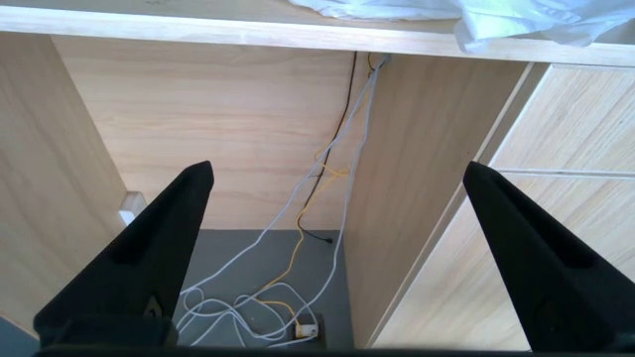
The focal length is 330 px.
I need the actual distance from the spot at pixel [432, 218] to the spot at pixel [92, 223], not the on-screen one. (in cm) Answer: 87.5
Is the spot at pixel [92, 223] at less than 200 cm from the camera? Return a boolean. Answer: true
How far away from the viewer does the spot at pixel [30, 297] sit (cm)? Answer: 71.5
